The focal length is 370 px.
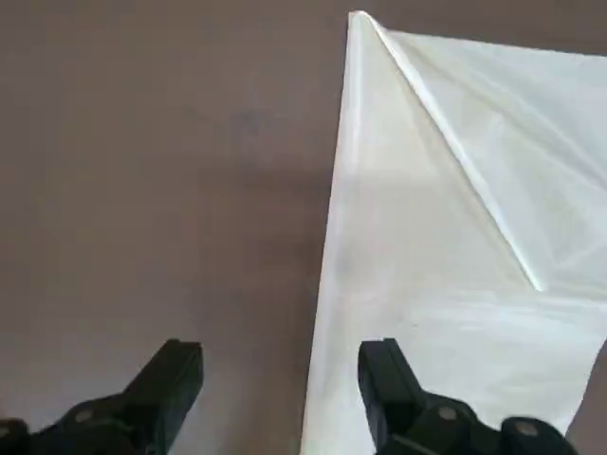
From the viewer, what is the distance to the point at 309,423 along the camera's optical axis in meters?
0.597

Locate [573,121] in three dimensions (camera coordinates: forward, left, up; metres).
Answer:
(0.471, -0.346, 0.142)

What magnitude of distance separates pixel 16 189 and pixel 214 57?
1.063ft

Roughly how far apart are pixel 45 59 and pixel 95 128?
0.319 ft

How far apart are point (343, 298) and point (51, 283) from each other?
1.398 ft

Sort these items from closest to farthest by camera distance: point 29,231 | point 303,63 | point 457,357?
1. point 303,63
2. point 29,231
3. point 457,357

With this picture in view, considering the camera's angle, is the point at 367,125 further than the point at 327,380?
No

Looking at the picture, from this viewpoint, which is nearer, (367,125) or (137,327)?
(367,125)

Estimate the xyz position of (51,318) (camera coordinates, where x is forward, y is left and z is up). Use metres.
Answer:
(0.544, 0.381, -0.131)

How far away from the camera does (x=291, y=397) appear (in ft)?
1.912

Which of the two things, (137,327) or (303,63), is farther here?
(137,327)

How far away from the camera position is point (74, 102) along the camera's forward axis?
0.463 metres

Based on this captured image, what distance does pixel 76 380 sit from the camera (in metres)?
0.573

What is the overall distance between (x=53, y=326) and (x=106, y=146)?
0.952ft

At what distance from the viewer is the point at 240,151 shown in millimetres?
480

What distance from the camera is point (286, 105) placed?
18.30 inches

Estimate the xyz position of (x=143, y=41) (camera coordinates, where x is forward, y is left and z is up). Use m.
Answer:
(0.444, 0.199, 0.233)

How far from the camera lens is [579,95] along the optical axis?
1.517 feet

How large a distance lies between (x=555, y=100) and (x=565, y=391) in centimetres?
45.0

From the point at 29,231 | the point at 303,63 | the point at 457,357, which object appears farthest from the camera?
the point at 457,357

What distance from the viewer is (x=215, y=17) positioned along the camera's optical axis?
1.436ft

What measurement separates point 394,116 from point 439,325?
314mm

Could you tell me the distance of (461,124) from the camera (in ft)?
1.548
